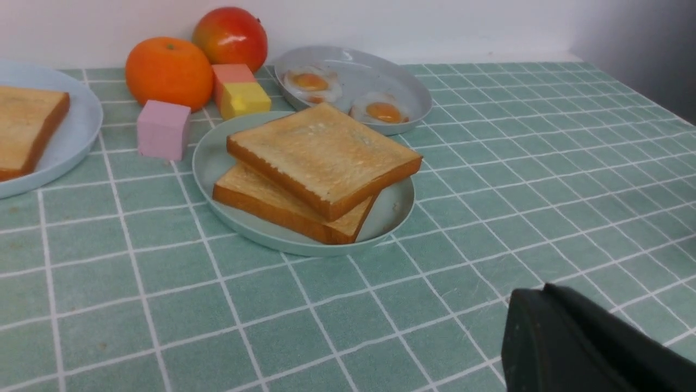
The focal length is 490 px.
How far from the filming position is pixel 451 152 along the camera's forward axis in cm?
58.1

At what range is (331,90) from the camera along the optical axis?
58.3cm

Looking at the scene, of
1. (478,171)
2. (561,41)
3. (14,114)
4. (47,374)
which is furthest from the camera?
(561,41)

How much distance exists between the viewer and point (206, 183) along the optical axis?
40.9 centimetres

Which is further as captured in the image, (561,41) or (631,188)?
(561,41)

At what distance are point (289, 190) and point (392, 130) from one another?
0.703ft

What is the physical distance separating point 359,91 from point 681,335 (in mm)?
412

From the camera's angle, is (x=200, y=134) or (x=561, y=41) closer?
(x=200, y=134)

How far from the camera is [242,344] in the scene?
304 millimetres

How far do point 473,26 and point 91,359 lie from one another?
678 mm

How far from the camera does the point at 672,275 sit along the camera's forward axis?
18.85 inches

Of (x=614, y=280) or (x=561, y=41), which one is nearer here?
(x=614, y=280)

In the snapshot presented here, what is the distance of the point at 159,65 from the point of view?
0.450 m

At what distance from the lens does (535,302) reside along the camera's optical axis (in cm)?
10.7

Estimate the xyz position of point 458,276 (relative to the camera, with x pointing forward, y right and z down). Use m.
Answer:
(0.404, 0.087, 0.061)

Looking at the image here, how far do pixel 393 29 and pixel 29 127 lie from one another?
45.6 cm

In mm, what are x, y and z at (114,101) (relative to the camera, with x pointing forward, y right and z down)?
(483, -232, -98)

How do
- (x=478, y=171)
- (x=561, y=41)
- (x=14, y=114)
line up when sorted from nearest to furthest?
1. (x=14, y=114)
2. (x=478, y=171)
3. (x=561, y=41)

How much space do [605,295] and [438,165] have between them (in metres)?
0.211

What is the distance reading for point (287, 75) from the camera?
22.96 inches

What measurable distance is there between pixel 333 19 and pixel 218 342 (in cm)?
45.0

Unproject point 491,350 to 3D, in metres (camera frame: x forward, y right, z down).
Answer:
(0.348, 0.099, 0.104)

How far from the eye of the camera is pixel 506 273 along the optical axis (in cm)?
42.2
